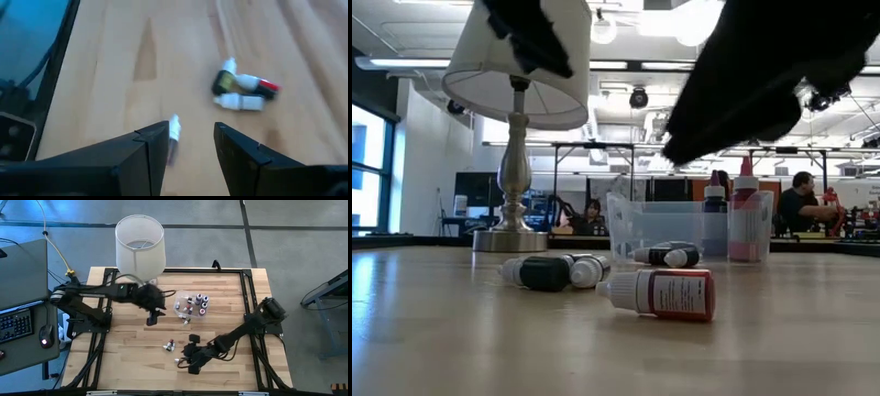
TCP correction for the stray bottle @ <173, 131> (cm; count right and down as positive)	(-1.5, 3.4)
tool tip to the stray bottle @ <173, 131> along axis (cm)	5.5
